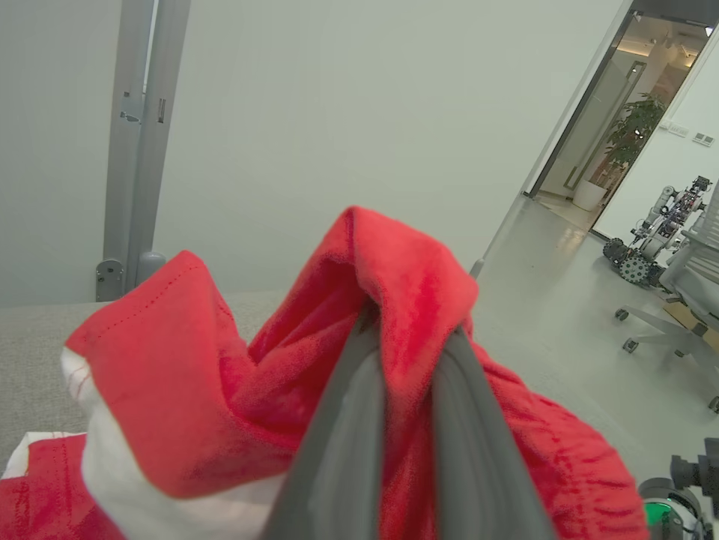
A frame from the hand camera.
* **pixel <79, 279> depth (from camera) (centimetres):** 59.5
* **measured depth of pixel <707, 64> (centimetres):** 257.6
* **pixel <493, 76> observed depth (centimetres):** 75.8
